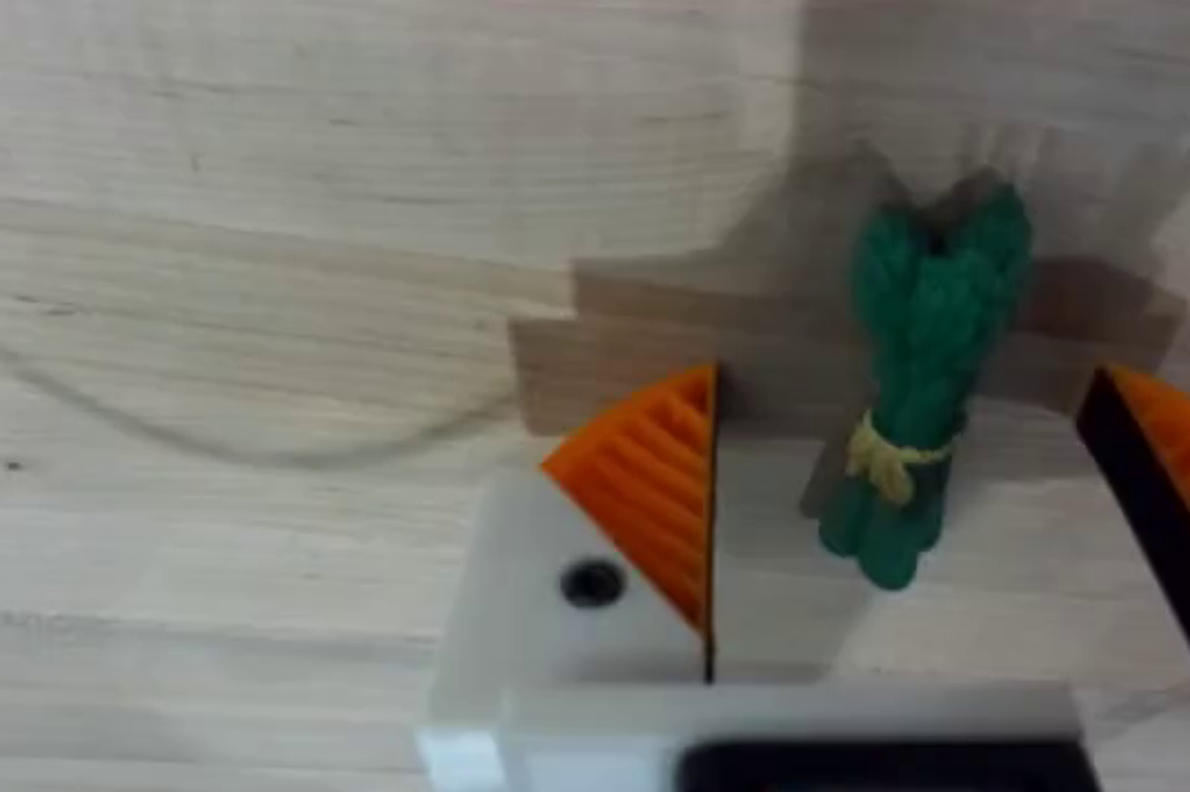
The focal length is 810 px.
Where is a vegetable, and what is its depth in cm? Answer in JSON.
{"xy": [921, 385], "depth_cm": 17.3}
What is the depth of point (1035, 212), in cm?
16.6
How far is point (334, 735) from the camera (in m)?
0.241
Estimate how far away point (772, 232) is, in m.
0.166
